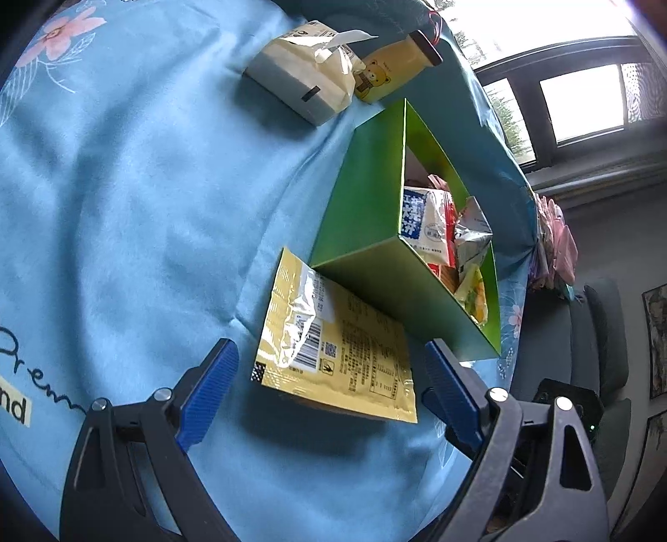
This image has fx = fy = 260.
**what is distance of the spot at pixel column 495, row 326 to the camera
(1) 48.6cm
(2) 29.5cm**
2

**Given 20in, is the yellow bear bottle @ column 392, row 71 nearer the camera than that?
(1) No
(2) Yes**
2

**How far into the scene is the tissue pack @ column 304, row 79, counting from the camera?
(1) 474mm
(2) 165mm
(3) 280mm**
2

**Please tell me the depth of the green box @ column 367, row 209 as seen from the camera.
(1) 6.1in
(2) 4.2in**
1

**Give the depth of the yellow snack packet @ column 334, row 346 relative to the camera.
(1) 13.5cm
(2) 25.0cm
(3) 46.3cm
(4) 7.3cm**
1

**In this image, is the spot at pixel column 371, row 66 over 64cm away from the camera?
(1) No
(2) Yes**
1

